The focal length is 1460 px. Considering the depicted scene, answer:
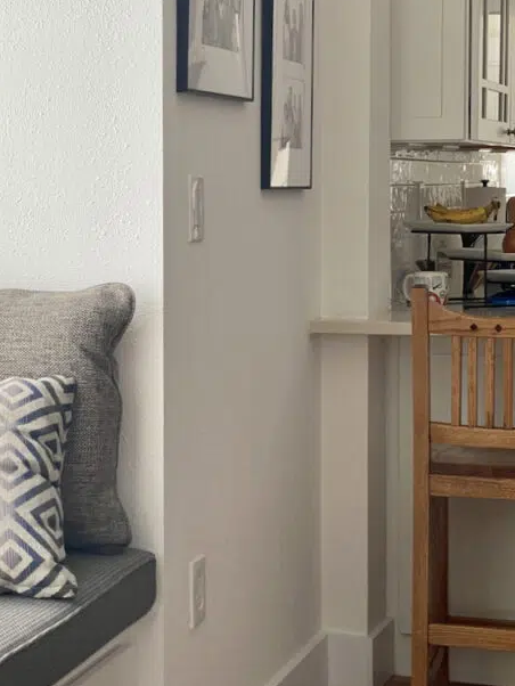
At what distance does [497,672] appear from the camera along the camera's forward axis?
142 inches

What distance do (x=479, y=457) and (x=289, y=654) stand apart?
24.2 inches

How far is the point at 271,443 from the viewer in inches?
123

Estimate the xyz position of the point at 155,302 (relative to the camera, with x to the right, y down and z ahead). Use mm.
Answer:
(-177, -70, 2520)

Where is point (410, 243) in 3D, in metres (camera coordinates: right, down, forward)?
(0.46, -0.30, 4.38)

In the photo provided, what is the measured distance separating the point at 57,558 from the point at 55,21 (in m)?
0.95

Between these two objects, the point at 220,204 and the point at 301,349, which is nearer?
the point at 220,204

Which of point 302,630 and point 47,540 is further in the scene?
point 302,630

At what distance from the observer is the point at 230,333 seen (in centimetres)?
286

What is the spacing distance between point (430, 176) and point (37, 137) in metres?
2.36

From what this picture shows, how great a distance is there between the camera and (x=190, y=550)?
106 inches

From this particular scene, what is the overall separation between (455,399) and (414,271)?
122cm

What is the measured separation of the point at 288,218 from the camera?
10.6 feet

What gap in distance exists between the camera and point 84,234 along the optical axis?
2.57 metres

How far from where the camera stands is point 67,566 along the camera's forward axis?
2401mm

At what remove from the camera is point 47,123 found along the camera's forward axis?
2.58 meters

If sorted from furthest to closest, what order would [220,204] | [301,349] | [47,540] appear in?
[301,349] > [220,204] > [47,540]

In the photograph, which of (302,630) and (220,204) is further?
(302,630)

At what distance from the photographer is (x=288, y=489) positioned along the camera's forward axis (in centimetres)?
327

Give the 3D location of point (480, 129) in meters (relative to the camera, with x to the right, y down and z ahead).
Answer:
(0.60, -0.58, 3.92)

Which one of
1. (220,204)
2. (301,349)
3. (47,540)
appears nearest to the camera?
(47,540)

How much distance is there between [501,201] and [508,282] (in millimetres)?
1415

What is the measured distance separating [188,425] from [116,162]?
0.50m
